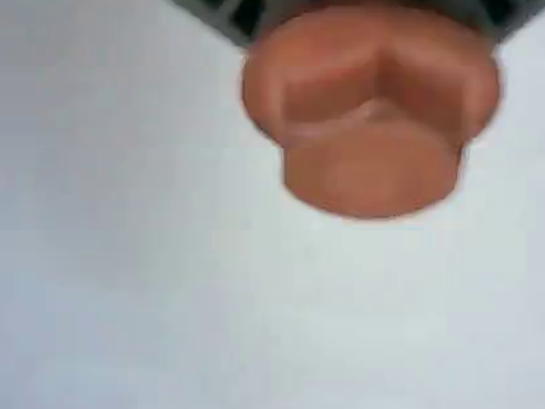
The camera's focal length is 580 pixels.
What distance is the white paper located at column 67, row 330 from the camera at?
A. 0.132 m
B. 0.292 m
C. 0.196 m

B. 0.292 m

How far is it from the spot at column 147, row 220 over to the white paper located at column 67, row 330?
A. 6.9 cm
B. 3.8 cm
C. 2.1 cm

A. 6.9 cm

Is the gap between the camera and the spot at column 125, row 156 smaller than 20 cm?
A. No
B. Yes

A. No

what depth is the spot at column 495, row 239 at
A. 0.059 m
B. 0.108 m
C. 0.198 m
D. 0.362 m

D. 0.362 m

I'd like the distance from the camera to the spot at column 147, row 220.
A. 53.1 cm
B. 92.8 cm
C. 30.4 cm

C. 30.4 cm

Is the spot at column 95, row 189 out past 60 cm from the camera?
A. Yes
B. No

B. No

